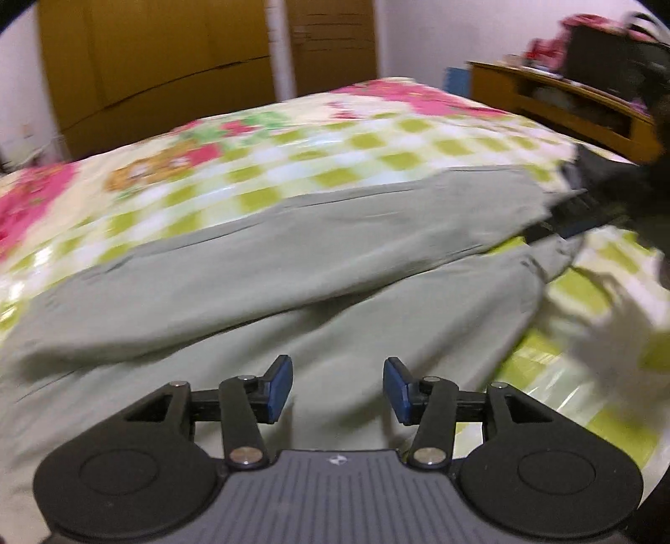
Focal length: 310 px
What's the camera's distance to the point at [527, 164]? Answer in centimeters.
around 44.1 cm
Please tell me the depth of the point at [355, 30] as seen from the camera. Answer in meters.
around 2.164 m
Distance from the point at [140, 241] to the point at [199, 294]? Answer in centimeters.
around 19.9 cm
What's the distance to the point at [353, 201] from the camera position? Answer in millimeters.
around 360 mm
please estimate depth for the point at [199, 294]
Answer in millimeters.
around 239 mm
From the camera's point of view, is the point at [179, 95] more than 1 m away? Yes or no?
yes
